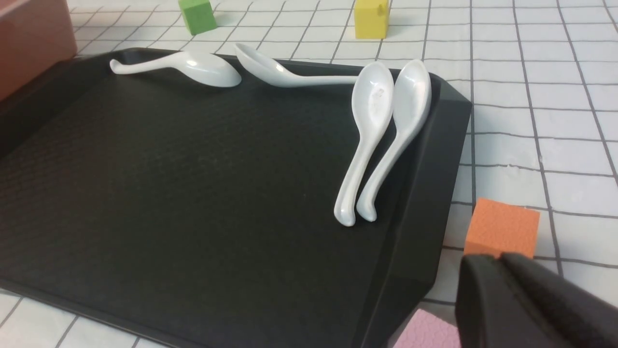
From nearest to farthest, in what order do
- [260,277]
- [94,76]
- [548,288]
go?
[548,288] → [260,277] → [94,76]

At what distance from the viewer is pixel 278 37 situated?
0.514m

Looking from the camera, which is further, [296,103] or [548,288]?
[296,103]

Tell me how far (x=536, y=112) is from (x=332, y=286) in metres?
0.236

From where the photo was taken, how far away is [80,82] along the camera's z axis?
1.495 feet

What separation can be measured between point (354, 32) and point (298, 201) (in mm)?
270

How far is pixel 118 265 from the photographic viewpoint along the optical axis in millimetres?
295

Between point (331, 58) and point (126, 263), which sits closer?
point (126, 263)

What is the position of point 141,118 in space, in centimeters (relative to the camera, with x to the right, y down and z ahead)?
(-15.9, -5.6, 41.6)

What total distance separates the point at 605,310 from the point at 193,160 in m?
0.321

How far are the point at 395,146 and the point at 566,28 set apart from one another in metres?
0.283

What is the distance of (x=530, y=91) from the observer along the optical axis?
0.391 m

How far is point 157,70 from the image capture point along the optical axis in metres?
0.479

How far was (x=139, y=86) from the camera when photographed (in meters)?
0.458

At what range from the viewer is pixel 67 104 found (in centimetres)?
44.3

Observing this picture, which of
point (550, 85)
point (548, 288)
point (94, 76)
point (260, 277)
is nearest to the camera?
point (548, 288)

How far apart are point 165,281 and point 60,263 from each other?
0.082 meters

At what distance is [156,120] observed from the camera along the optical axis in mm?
411

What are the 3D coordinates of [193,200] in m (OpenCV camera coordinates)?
(-0.087, 0.018, 0.331)

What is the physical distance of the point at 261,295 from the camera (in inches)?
10.52

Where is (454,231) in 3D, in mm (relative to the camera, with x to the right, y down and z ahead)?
(96, 35, 288)

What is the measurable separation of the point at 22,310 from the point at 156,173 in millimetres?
132

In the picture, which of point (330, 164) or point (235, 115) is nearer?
point (330, 164)
